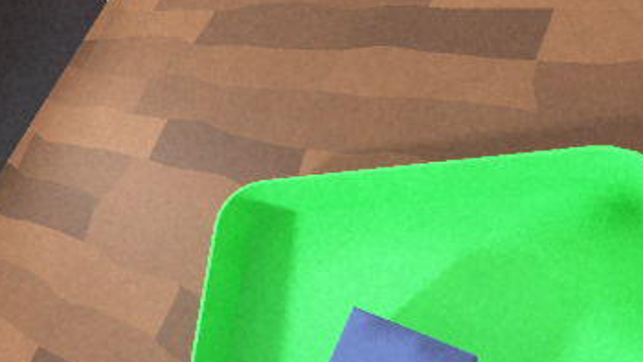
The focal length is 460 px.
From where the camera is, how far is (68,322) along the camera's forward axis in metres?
0.313

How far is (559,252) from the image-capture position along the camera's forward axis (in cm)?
24.8

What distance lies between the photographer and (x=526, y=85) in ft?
1.006

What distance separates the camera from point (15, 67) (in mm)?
504

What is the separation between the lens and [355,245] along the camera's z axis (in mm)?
280

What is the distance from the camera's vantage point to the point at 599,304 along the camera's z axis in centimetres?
23.1

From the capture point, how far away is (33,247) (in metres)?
0.362

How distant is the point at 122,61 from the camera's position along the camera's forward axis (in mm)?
451
